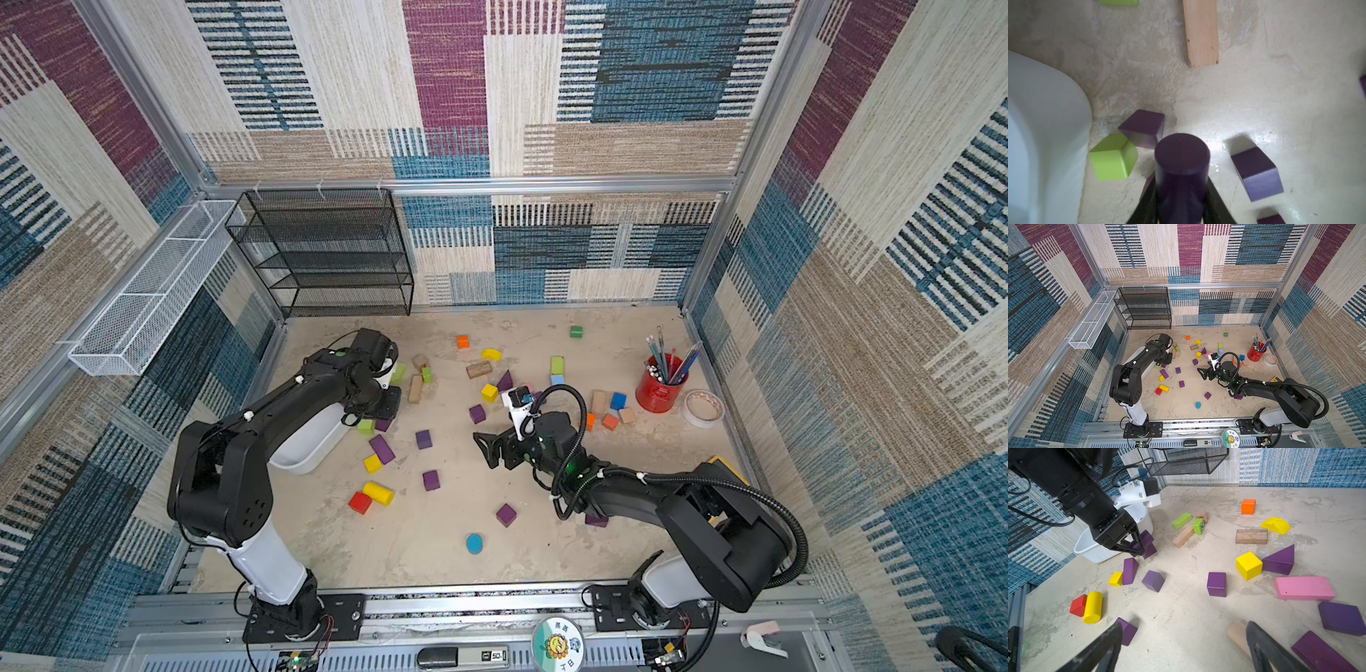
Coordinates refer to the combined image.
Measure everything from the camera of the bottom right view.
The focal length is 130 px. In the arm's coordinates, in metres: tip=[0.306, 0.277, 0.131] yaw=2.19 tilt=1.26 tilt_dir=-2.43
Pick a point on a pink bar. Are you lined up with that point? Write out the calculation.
Pink bar: pixel (1304, 587)
Spot straight below the gripper: (1210, 659)
Offset right in the image ≈ 0.148 m
Offset up in the image ≈ 0.069 m
Image right, in the arm's axes = (cos(yaw), sin(yaw)) = (cos(2.19), sin(2.19)) = (-0.580, 0.814)
Image up, in the arm's axes = (-sin(yaw), cos(yaw)) = (-0.814, -0.580)
Move = offset right · image right + offset up · image up = 0.148 · (-0.580, 0.814) + 0.069 · (-0.814, -0.580) = (-0.142, 0.080) m
Target = tip + move = (0.306, 0.277) + (-0.142, 0.080) = (0.164, 0.357) m
Length of the move = √((-0.142)² + 0.080²) = 0.163 m
Lined up (within 0.02 m)? 0.163 ≥ 0.02, so no
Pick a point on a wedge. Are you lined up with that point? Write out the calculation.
Wedge: pixel (1279, 561)
Spot straight below the gripper: (1210, 659)
Offset right in the image ≈ 0.130 m
Offset up in the image ≈ 0.108 m
Image right, in the arm's axes = (cos(yaw), sin(yaw)) = (cos(2.19), sin(2.19)) = (-0.580, 0.814)
Image up, in the arm's axes = (-sin(yaw), cos(yaw)) = (-0.814, -0.580)
Move = offset right · image right + offset up · image up = 0.130 · (-0.580, 0.814) + 0.108 · (-0.814, -0.580) = (-0.163, 0.043) m
Target = tip + move = (0.306, 0.277) + (-0.163, 0.043) = (0.143, 0.320) m
Length of the move = √((-0.163)² + 0.043²) = 0.169 m
Lined up (within 0.02 m)? 0.169 ≥ 0.02, so no
